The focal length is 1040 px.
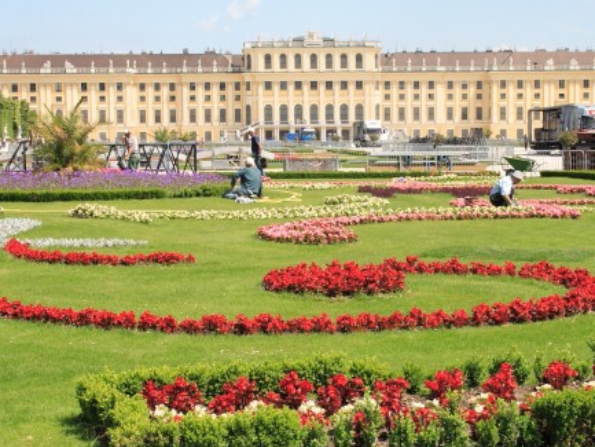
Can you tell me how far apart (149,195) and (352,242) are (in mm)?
7885

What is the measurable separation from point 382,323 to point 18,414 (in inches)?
115

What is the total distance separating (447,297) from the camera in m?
8.88

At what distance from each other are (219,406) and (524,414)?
4.88ft

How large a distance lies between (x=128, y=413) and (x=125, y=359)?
6.24 feet

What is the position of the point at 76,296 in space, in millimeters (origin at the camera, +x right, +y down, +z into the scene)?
(-1908, 628, 9012)

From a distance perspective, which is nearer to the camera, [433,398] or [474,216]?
[433,398]

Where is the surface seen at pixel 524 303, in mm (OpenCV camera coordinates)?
(1745, 613, 7993)

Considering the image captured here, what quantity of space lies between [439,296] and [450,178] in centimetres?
1614

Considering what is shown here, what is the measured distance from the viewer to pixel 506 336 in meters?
7.39

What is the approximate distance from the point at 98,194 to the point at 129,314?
12074mm

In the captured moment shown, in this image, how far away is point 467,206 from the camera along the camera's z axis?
53.4 feet

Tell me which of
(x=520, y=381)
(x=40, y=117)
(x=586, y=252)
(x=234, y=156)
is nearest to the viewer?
(x=520, y=381)

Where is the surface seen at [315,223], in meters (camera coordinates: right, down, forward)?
(0.23, 0.00, 13.64)

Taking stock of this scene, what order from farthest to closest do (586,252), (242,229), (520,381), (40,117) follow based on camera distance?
(40,117) > (242,229) > (586,252) > (520,381)

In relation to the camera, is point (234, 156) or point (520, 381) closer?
point (520, 381)

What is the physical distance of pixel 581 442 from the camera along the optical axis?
4965 millimetres

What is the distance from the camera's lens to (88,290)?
927cm

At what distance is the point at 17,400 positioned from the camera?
232 inches

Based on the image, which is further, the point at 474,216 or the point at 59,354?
the point at 474,216

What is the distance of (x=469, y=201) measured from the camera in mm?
17078

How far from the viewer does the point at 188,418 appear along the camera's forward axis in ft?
15.5

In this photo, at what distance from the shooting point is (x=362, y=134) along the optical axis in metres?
69.8
